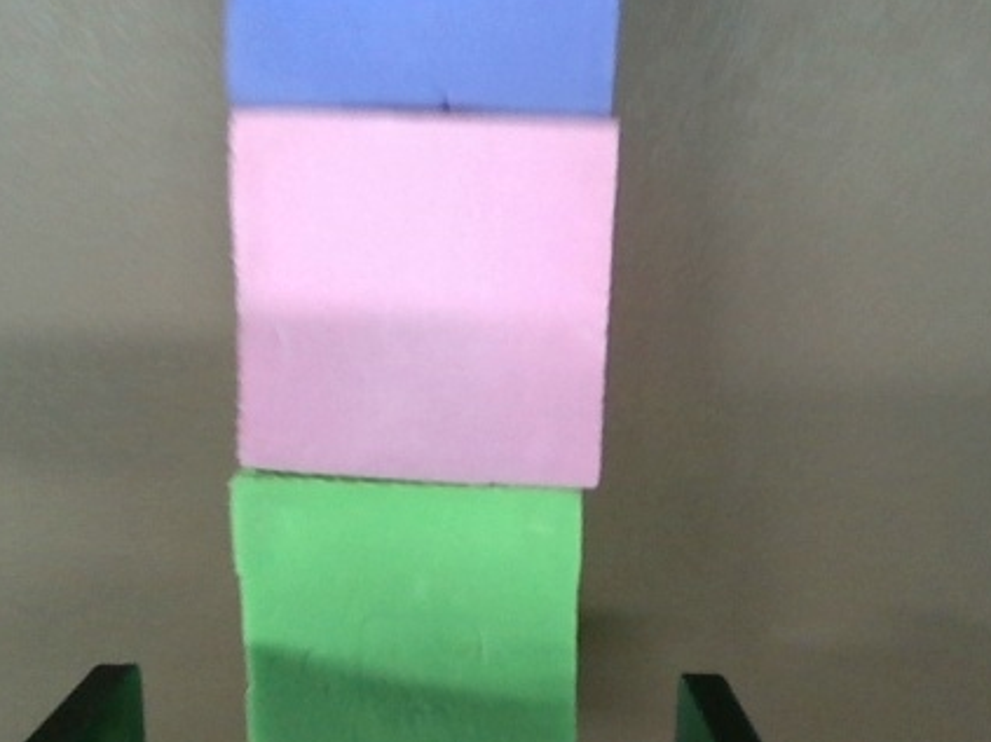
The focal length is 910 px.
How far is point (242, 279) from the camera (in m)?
0.144
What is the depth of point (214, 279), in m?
0.204
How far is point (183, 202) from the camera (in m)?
0.202
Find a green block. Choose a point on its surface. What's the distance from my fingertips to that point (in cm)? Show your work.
Where the fingertips would meet: pixel (411, 718), depth ≈ 16.4 cm
Green block: pixel (408, 609), depth ≈ 15.4 cm
Forward = object depth - fingertip depth = 15.4 - 16.4 = -1.0 cm
Right of the fingertips ≈ 0.0 cm
Down from the fingertips ≈ -2.2 cm
Distance = sqrt(forward^2 + right^2 + down^2) = sqrt((-1.0)^2 + 0.0^2 + (-2.2)^2) = 2.4 cm
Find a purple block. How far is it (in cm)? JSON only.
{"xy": [422, 300], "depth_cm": 14.2}
